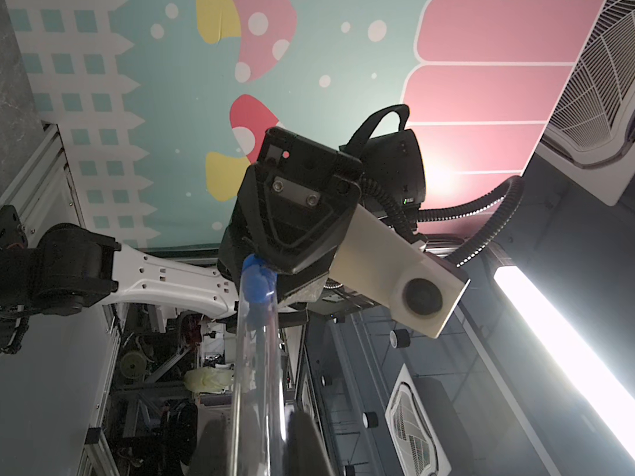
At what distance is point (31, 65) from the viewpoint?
0.544 m

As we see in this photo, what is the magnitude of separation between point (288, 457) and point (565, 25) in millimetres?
854

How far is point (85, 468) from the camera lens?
73.1 centimetres

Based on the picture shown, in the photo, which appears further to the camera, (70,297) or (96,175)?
(96,175)

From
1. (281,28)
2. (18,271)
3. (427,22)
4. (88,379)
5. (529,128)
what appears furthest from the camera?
(529,128)

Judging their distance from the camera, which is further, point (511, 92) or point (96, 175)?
point (511, 92)

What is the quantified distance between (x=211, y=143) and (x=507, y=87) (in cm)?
54.6

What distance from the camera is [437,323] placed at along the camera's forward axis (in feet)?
0.824

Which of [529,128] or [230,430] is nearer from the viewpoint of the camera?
[230,430]

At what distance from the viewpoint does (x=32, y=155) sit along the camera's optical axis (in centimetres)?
52.2

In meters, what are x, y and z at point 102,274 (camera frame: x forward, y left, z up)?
(0.423, 0.252, -0.041)

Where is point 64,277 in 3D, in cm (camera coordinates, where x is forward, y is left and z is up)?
(38.3, 27.3, -4.1)

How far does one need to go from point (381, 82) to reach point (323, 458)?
2.293 ft

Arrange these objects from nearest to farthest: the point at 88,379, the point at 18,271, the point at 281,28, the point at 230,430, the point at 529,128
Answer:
the point at 230,430, the point at 18,271, the point at 281,28, the point at 88,379, the point at 529,128

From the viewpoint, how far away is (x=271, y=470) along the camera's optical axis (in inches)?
3.52

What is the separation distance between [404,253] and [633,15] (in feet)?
7.376

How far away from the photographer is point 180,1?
551 millimetres

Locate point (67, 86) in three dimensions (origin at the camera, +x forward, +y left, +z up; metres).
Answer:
(0.576, 0.414, 0.236)

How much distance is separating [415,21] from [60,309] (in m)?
0.655

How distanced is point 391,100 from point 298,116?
0.557 ft

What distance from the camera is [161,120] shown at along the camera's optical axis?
2.128 feet

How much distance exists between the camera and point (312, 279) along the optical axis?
0.238 metres

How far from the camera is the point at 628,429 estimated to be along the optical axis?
2.118 ft
